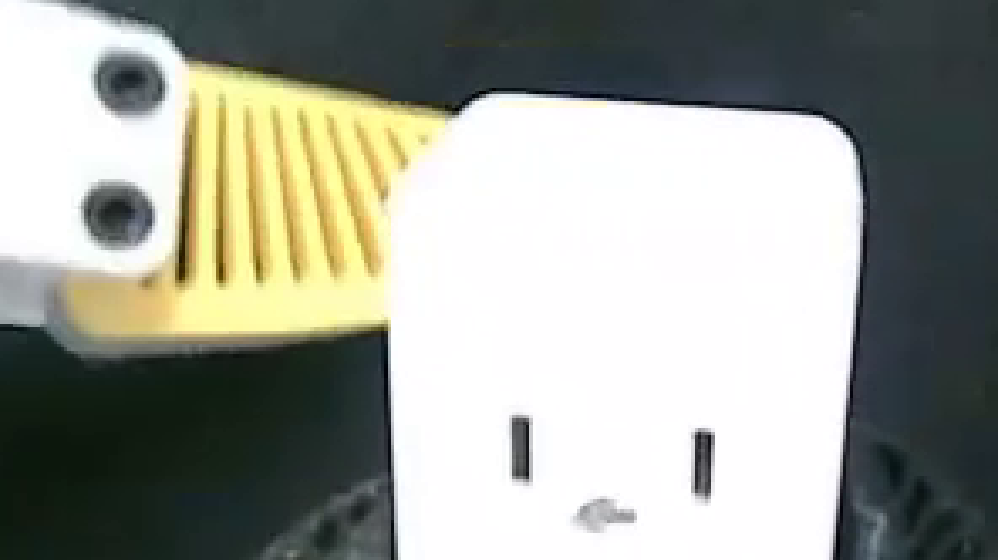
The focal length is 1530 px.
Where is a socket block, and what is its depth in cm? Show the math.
Location: (618, 349)
Edges: (392, 469), (840, 497)
Span in pixels = √((840 - 392)² + (497 - 469)²) = 449 px
Physical span ≈ 3.3 cm
Distance from the camera = focal length · physical span / span in pixels = 1530 · 3.3 / 449 = 11.2 cm
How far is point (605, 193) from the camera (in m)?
0.11
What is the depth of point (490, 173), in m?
0.11
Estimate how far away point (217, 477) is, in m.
0.25
